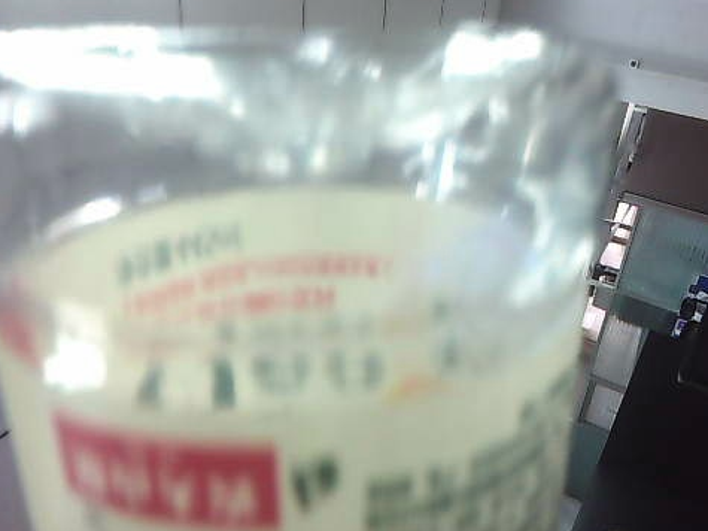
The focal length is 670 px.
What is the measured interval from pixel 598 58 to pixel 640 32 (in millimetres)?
240

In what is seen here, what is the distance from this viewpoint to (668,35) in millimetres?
3409

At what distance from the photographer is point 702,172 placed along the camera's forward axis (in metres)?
3.547

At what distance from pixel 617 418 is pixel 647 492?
6.99 inches

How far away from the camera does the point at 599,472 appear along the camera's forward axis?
121.1 centimetres

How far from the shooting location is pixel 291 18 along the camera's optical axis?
224.4 centimetres

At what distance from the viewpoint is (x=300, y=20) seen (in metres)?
2.281

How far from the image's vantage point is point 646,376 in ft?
4.674

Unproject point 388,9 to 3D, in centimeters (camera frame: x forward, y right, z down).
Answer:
(270.1, 13.8, -101.4)

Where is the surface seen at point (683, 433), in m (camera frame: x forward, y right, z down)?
(1.292, 0.650, 0.331)

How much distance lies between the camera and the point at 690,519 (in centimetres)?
112.3

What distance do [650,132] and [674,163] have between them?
8.59 inches

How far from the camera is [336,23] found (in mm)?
2445

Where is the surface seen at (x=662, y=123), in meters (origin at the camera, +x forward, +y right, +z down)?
(3.622, 1.693, -0.783)

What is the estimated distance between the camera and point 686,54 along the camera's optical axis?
3.382 m
